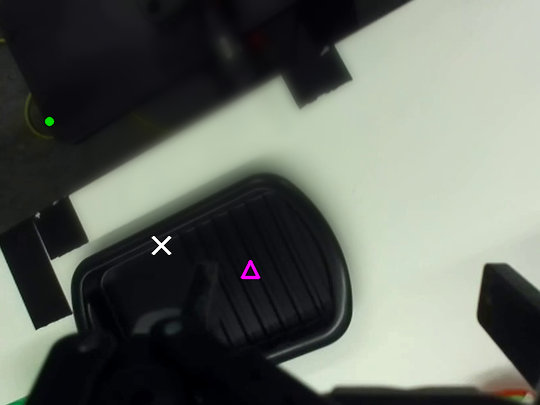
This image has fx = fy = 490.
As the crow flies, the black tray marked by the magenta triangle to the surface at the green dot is 23.8 centimetres.
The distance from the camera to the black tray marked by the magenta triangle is 42.5 centimetres.
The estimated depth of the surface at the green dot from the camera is 45.7 centimetres.
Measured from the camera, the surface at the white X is 44.6 centimetres away.
